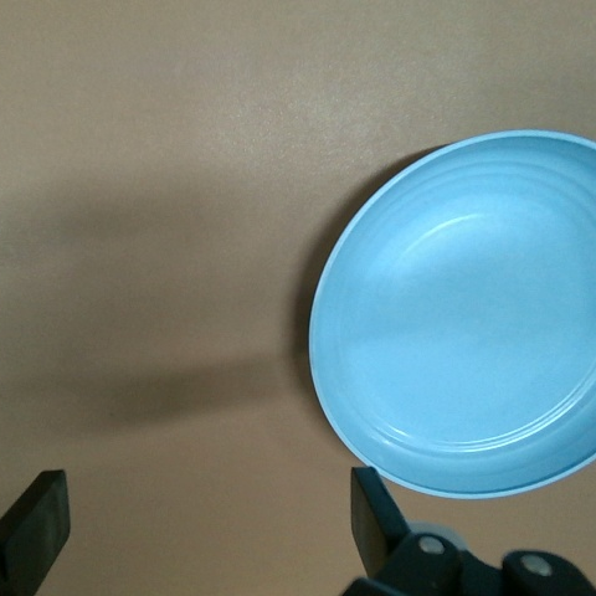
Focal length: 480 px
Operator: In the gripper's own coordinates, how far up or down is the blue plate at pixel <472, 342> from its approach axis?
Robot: Go 24 millimeters up.
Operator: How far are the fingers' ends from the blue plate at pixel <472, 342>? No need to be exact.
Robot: The gap is 179 millimeters.
